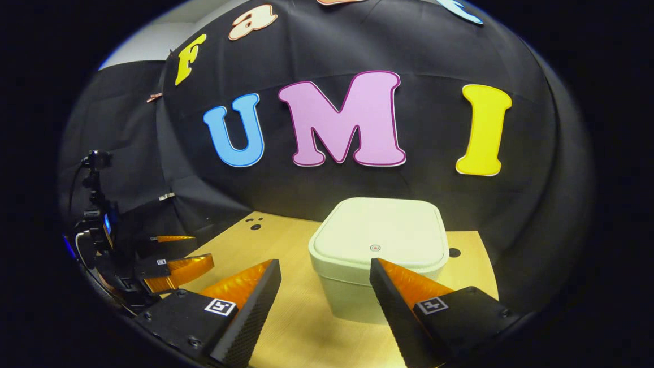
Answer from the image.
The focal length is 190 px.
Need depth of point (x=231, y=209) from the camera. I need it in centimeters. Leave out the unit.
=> 88.5
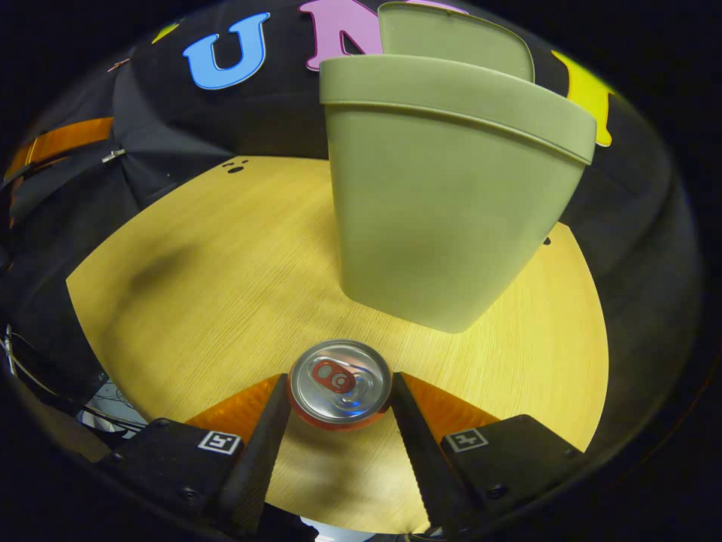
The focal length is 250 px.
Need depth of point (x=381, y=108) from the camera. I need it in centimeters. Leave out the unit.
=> 11.3
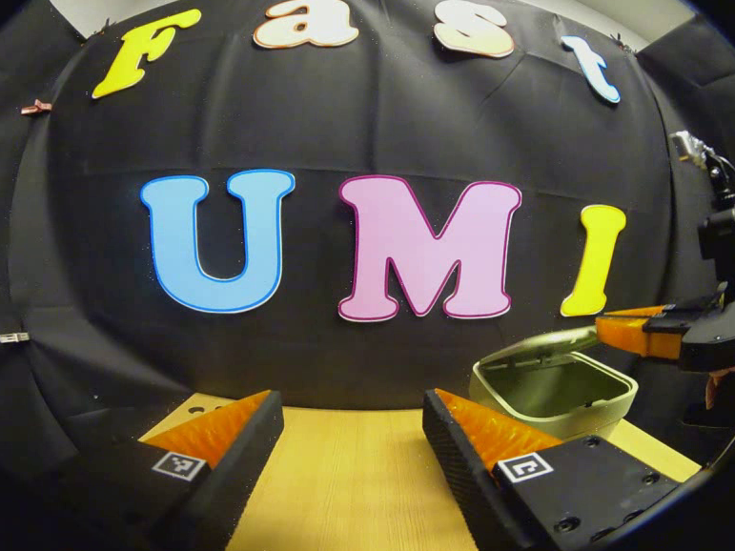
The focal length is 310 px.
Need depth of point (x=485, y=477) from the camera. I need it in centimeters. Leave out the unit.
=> 6.9
